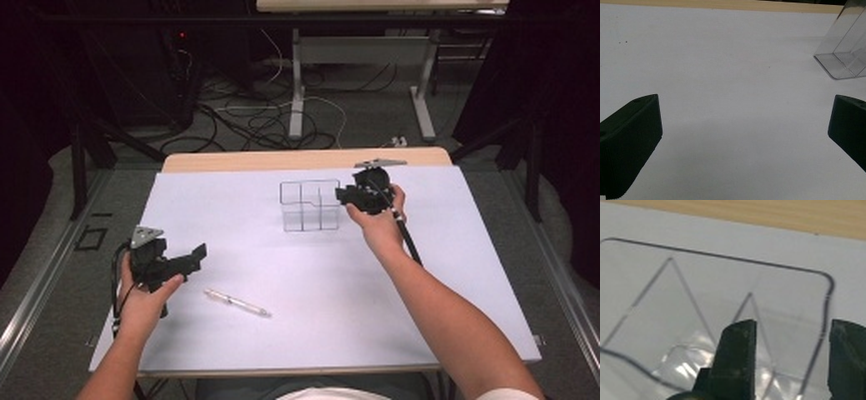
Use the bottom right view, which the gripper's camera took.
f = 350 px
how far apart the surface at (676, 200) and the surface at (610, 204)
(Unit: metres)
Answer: About 0.076 m.
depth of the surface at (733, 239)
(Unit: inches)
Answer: About 13.2 in.
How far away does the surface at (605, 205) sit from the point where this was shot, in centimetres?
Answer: About 43.3 cm.
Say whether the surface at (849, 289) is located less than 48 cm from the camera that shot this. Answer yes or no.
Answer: Yes.
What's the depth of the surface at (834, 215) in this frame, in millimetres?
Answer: About 355 mm.
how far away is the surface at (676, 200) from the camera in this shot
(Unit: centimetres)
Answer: About 44.2 cm.
